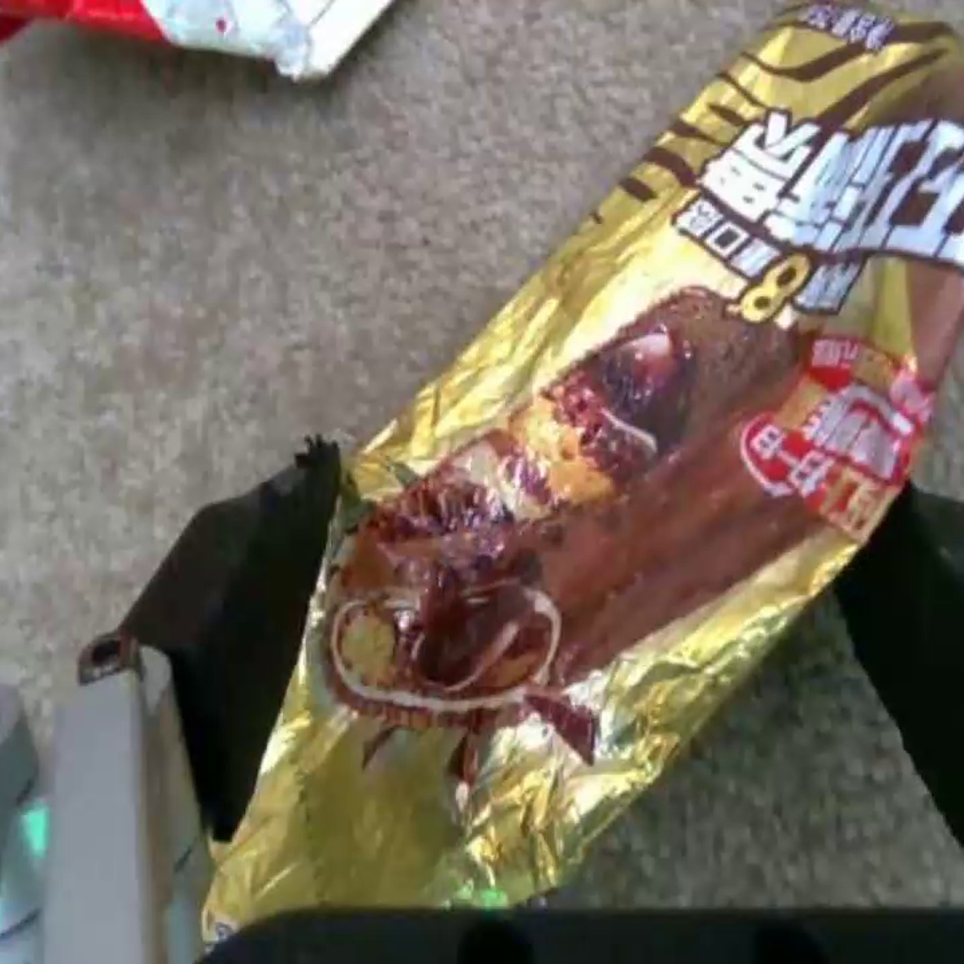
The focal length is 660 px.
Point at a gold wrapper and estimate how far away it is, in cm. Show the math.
Position in the image: (594, 520)
Edge pixels: (451, 367), (766, 651)
Span in the image = sqrt((766 - 451)^2 + (651 - 367)^2) = 424 px
Real span: about 6.8 cm
Distance = focal length * real span / span in the image = 660 * 6.8 / 424 = 10.6 cm
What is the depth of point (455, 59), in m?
0.139
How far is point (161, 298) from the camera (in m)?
0.143
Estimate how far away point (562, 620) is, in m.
0.104
